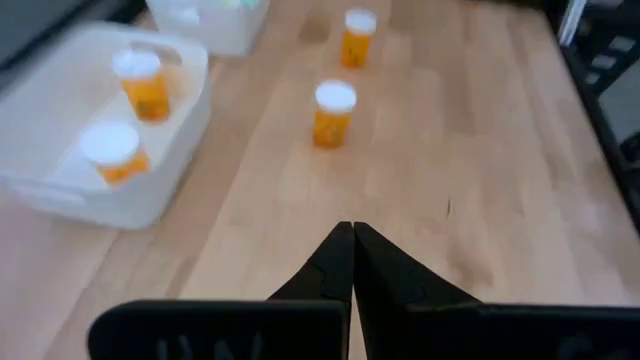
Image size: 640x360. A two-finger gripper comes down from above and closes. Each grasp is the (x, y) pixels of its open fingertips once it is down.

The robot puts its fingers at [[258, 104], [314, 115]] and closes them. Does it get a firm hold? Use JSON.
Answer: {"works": false, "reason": "finger_hits_object"}

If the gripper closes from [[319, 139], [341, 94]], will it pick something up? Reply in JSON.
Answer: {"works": true}

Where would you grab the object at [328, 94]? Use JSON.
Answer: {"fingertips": [[304, 110], [359, 121]]}

